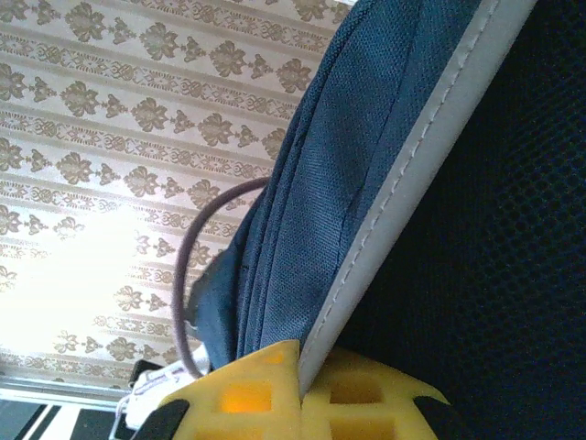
From where the picture was taken, the surface at [124, 122] is about 726 mm away.
The distance between the camera and the surface at [272, 29] comes out to 701 mm.
Between the surface at [16, 203] and the surface at [105, 380], the greater distance from the camera belongs to the surface at [105, 380].
The surface at [43, 309] lies at roughly 823 mm from the camera.
The picture puts the surface at [143, 296] at a depth of 839 mm.
The depth of the surface at [15, 182] is 739 mm.
